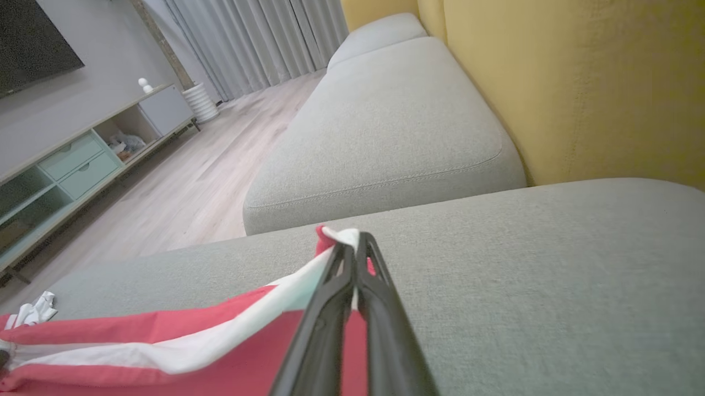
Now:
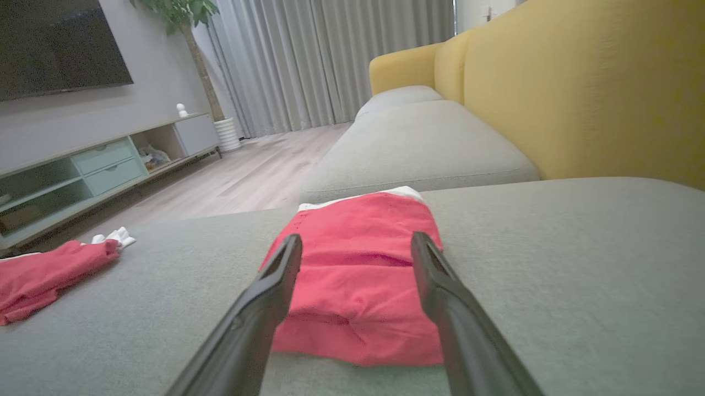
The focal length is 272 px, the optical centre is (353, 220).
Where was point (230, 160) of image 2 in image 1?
[209, 132]
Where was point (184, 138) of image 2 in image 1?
[152, 118]
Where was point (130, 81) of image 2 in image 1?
[80, 64]
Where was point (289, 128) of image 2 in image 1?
[267, 84]
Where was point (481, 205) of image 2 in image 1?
[411, 272]
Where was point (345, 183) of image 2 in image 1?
[286, 195]
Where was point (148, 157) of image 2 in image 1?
[122, 145]
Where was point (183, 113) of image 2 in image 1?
[147, 88]
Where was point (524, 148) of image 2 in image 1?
[505, 117]
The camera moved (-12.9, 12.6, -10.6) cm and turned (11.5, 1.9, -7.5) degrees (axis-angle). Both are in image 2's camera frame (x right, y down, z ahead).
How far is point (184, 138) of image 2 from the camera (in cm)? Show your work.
Same point in image 1: (152, 118)
Lens distortion: small
Without the rotation = (152, 118) rotated by (-11.5, -1.9, 7.5) degrees = (162, 150)
Parallax in x = 162 - 184 = -22 px
Pixels from centre = 162 - 353 = -191 px
Depth = (focal length * move right - pixels from centre * move ahead) / parallax = (272 * (-12.9) - (-191) * (-10.6)) / (-22) = (-3508.8 - 2024.6) / (-22) = -5533.4 / (-22) = 251.5 cm
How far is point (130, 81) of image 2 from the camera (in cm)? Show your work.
Same point in image 1: (80, 64)
Lens distortion: too large to triangulate
Depth by eye: about 227.8 cm
